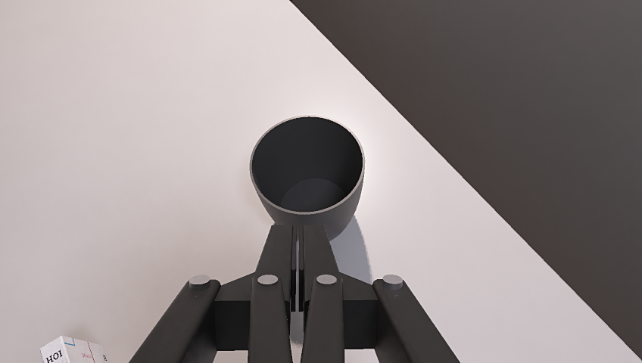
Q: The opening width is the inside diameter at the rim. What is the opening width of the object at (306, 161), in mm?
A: 66 millimetres
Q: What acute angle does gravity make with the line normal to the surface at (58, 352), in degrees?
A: 0°
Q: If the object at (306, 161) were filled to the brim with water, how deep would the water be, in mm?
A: 68 millimetres
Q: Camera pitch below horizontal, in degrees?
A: 62°
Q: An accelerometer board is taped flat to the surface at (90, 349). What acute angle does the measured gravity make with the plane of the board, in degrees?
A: 0°
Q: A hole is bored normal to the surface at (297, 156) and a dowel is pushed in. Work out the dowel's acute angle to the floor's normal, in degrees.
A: 83°
